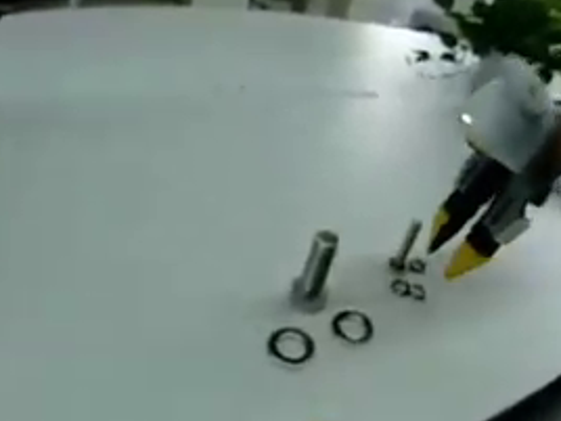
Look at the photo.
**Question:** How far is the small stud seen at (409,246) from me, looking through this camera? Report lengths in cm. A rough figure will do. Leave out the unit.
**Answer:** 40

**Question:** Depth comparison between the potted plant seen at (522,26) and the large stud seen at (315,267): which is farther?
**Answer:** potted plant

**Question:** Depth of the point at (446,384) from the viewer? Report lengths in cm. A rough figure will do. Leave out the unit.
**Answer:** 32

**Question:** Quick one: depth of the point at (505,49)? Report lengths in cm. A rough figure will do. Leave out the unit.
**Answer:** 92

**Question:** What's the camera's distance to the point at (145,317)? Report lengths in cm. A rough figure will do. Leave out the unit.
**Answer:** 33

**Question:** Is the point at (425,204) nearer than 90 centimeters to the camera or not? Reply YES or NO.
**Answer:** YES

